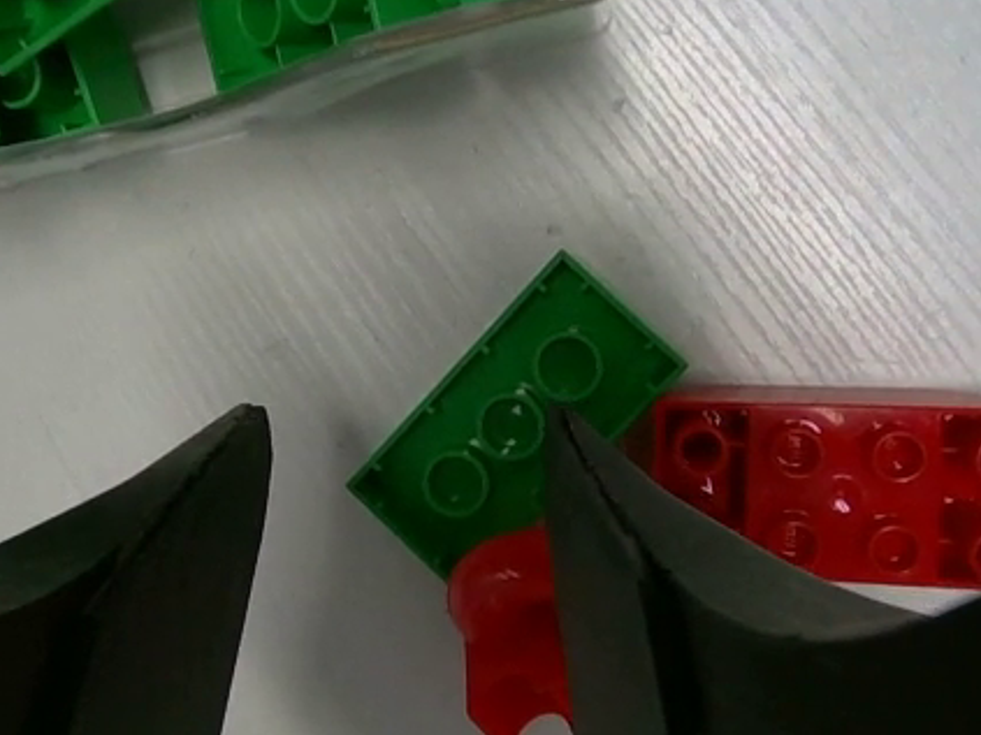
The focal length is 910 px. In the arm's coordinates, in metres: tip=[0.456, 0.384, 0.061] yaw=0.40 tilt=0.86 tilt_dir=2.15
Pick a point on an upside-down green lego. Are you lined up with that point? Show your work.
Upside-down green lego: pixel (513, 406)
Where the gripper would land if lowered vertically: (443, 403)
Offset right in the image ≈ 0.014 m
Offset up in the image ≈ 0.000 m
Image right, in the arm's axes = (cos(yaw), sin(yaw)) = (cos(0.40), sin(0.40)) = (0.921, 0.389)
Image up, in the arm's axes = (-sin(yaw), cos(yaw)) = (-0.389, 0.921)
Move = offset right · image right + offset up · image up = 0.014 · (0.921, 0.389) + 0.000 · (-0.389, 0.921) = (0.013, 0.005) m
Target = tip + move = (0.456, 0.384) + (0.013, 0.005) = (0.469, 0.389) m
Length of the move = √(0.013² + 0.005²) = 0.014 m
Lined up (within 0.02 m)? 0.014 < 0.02, so yes
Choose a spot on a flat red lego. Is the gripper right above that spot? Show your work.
Flat red lego: pixel (852, 488)
Where the gripper would land if lowered vertically: (443, 403)
Offset right in the image ≈ 0.074 m
Offset up in the image ≈ -0.010 m
Image right, in the arm's axes = (cos(yaw), sin(yaw)) = (cos(0.40), sin(0.40)) = (0.921, 0.389)
Image up, in the arm's axes = (-sin(yaw), cos(yaw)) = (-0.389, 0.921)
Move = offset right · image right + offset up · image up = 0.074 · (0.921, 0.389) + (-0.010) · (-0.389, 0.921) = (0.072, 0.020) m
Target = tip + move = (0.456, 0.384) + (0.072, 0.020) = (0.528, 0.404) m
Length of the move = √(0.072² + 0.020²) = 0.075 m
Lined up (within 0.02 m)? 0.075 ≥ 0.02, so no
